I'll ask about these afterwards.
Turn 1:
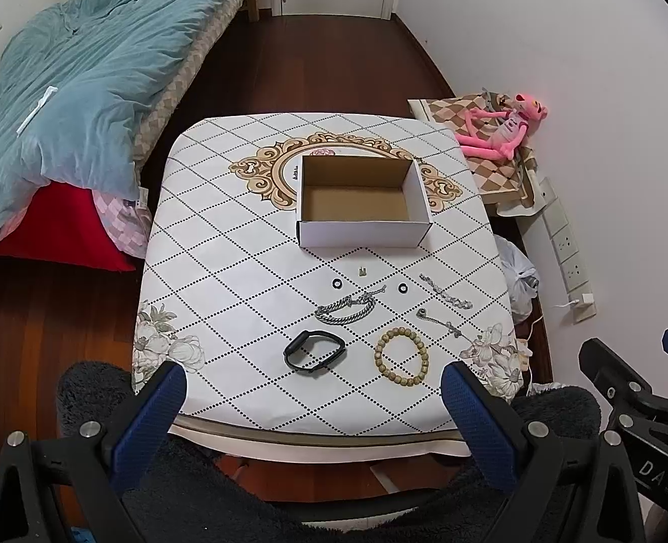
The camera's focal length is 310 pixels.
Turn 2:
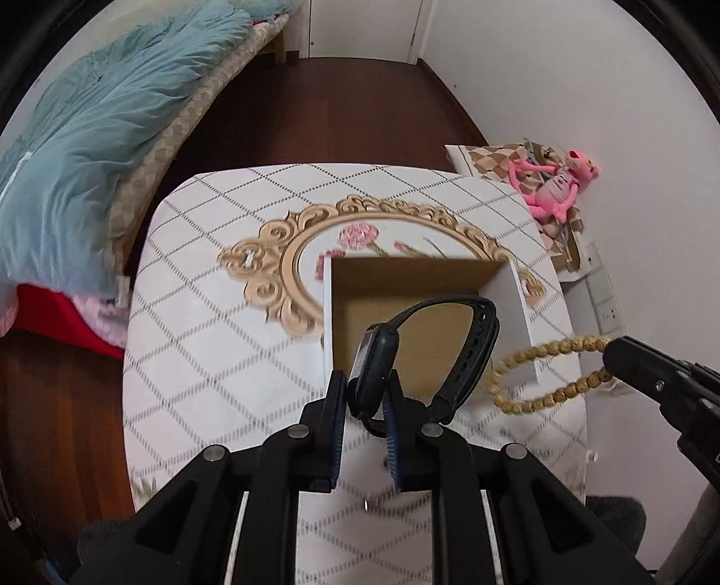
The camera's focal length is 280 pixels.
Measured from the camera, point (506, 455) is 2.6 in away.
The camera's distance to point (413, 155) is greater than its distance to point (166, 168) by 25.2 in.
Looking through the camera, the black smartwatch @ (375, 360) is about 4.0 in away.
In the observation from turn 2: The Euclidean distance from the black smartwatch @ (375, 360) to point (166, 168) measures 24.2 in.
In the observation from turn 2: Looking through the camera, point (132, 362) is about 9.1 in away.
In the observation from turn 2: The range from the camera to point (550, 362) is 11.2 in.
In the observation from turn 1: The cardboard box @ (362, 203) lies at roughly 19.3 in from the camera.
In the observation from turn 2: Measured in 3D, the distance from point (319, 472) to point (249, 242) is 11.4 in.
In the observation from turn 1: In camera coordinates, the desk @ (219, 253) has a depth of 17.2 in.
